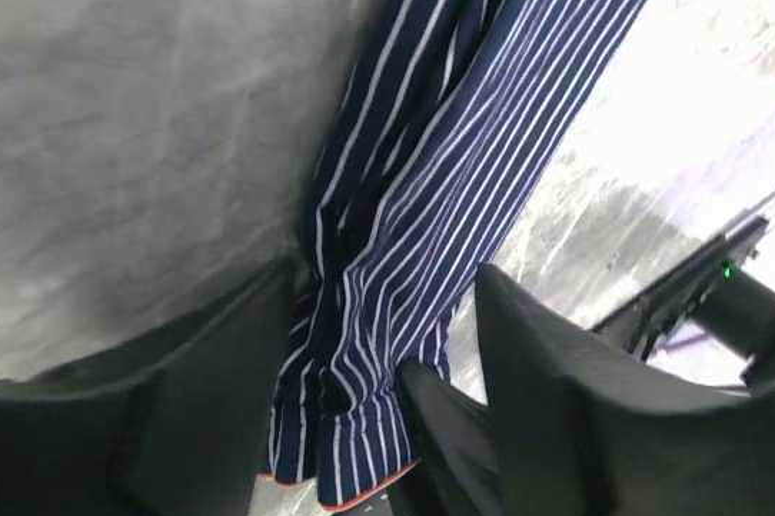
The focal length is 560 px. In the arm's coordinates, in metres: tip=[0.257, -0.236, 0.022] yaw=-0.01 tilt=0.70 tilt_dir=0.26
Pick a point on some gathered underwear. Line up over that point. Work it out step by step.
Gathered underwear: pixel (519, 76)
Where the gripper would land: (370, 264)
Error right in the image ≈ 0.048 m
Error up in the image ≈ 0.042 m
Image right, in the arm's axes = (cos(yaw), sin(yaw)) = (cos(-0.01), sin(-0.01)) = (1.000, -0.010)
Image up, in the arm's axes = (-sin(yaw), cos(yaw)) = (0.010, 1.000)
Move = error right × image right + error up × image up = 0.048 × (1.000, -0.010) + 0.042 × (0.010, 1.000) = (0.048, 0.042) m
Target = tip + move = (0.257, -0.236) + (0.048, 0.042) = (0.305, -0.194) m
Distance to move = √(0.048² + 0.042²) = 0.064 m
Lined up before moving (within 0.02 m)? 0.064 ≥ 0.02, so no
